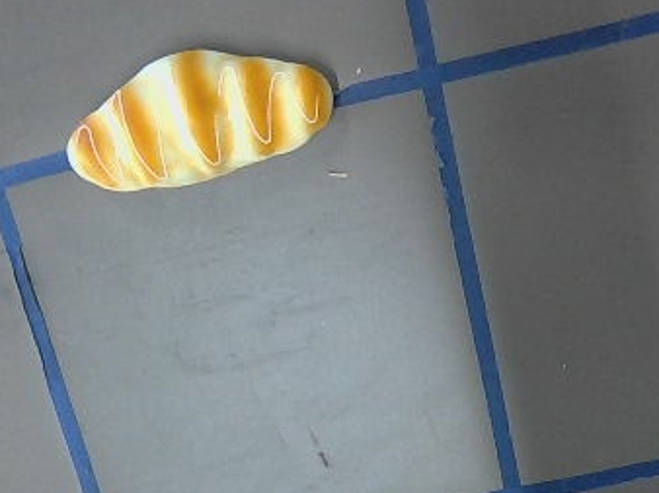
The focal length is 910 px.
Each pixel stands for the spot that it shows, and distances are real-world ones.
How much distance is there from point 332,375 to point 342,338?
0.023 meters

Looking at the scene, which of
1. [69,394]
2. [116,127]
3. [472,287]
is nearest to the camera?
[116,127]

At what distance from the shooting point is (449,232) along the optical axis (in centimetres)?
49.2

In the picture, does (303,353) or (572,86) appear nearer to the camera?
(572,86)

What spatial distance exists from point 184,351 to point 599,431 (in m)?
0.240

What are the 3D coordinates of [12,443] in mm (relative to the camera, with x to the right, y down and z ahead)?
(-185, 115, 536)

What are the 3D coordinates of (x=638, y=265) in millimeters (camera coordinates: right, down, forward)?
(167, 10, 486)

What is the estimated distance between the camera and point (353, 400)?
0.514 meters

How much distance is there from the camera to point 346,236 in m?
0.497

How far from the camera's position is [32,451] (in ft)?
1.758

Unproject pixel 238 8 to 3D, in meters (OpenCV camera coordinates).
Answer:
(-0.046, -0.120, 0.481)

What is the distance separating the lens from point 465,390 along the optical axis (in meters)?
0.507

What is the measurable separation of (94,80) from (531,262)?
0.250 metres

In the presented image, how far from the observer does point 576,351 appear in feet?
1.631

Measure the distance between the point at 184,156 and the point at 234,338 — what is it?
110 mm

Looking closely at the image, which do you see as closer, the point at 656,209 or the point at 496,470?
the point at 656,209

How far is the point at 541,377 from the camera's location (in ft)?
1.645

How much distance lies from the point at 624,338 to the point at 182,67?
27.3 cm

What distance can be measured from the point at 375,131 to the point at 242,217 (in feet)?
0.279

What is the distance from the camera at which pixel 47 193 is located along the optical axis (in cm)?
50.7

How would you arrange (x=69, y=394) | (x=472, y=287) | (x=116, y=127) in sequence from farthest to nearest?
(x=69, y=394) > (x=472, y=287) > (x=116, y=127)

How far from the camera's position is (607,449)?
1.657ft

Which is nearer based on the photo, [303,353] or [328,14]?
[328,14]
